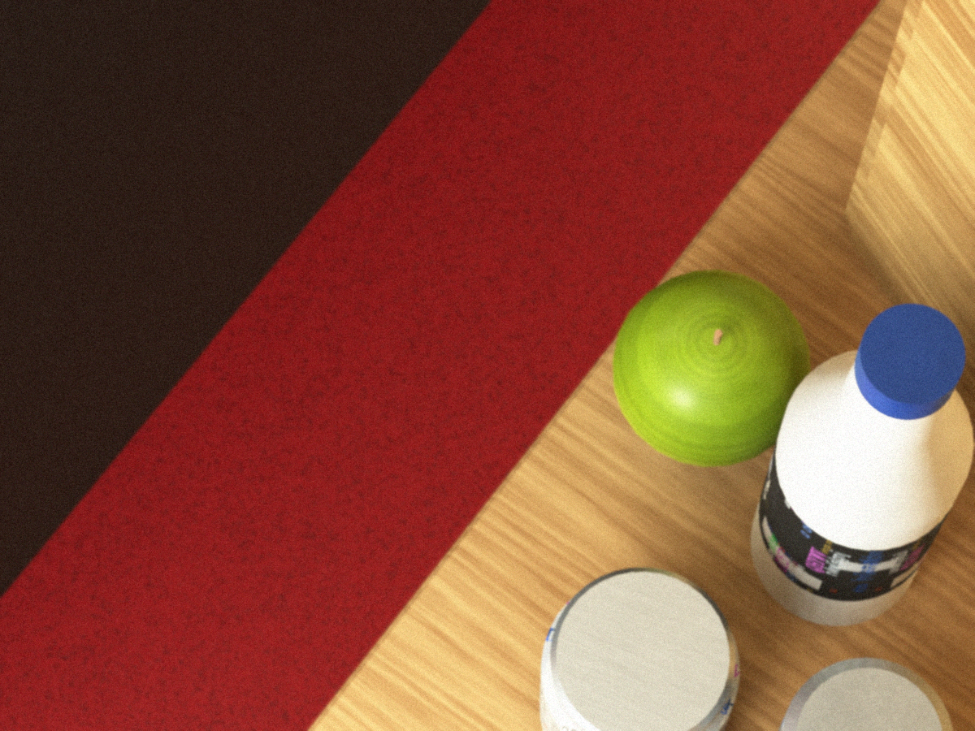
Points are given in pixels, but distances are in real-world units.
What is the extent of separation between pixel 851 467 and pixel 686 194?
1.146 meters

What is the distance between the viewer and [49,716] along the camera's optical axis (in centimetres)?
202.2

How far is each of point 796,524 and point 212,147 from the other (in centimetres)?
85.8

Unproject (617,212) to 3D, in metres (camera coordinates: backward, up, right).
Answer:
(-2.115, 0.100, 0.085)

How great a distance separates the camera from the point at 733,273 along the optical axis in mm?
1125

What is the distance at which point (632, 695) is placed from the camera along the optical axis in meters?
1.034

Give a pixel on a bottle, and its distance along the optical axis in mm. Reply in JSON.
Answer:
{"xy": [864, 470], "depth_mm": 979}

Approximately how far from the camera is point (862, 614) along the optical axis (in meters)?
1.122

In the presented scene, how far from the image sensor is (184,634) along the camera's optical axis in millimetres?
2036

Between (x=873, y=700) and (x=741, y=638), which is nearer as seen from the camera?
(x=873, y=700)

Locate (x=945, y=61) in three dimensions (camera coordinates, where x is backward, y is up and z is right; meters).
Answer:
(-0.976, 0.092, 0.138)

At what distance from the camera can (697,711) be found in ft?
3.386

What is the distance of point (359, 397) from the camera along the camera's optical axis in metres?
2.080

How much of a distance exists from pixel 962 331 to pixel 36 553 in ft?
3.434

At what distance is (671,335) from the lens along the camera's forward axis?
3.618ft

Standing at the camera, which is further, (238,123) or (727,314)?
(238,123)

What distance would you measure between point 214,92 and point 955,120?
83.9cm

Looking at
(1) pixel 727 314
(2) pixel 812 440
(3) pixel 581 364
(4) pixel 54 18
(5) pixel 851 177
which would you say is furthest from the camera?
(3) pixel 581 364
